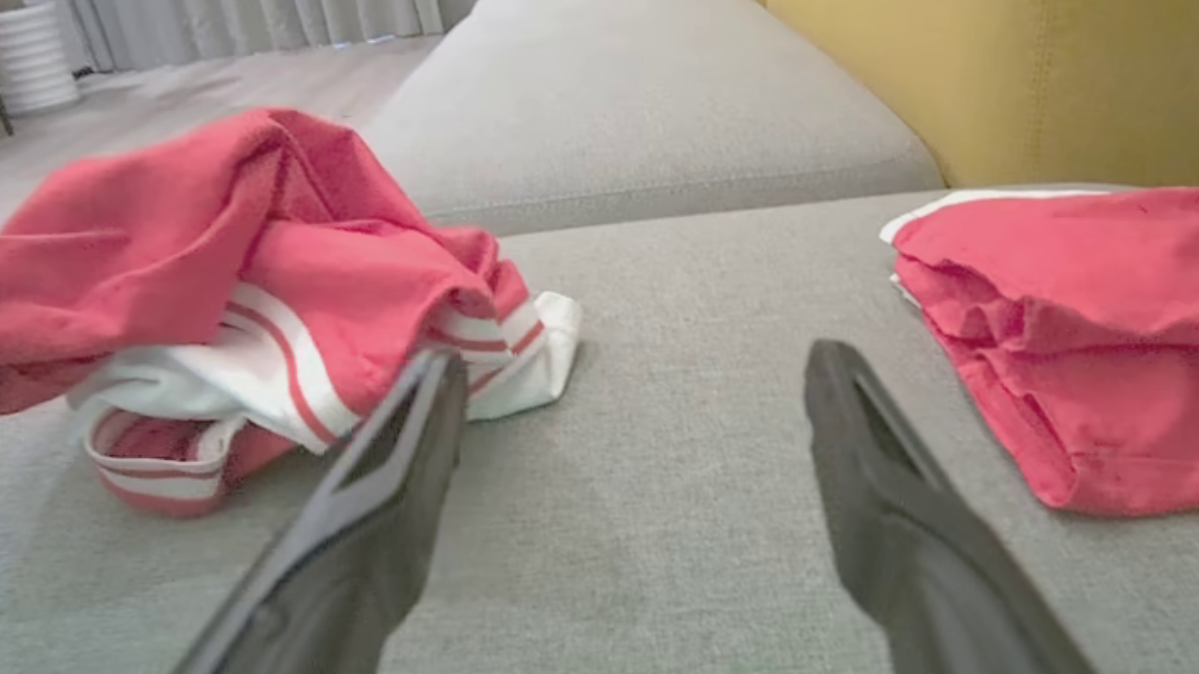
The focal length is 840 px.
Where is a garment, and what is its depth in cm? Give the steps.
Location: (211, 286)
Endpoints: (174, 140), (275, 456)
Apparent span = √((275 − 174)² + (456 − 140)²) = 332 px
Real span ≈ 11.3 cm
Depth = focal length × real span / apparent span = 840 × 11.3 / 332 = 28.6 cm
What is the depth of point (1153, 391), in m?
0.260
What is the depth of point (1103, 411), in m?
0.258
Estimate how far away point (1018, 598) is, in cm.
6.9
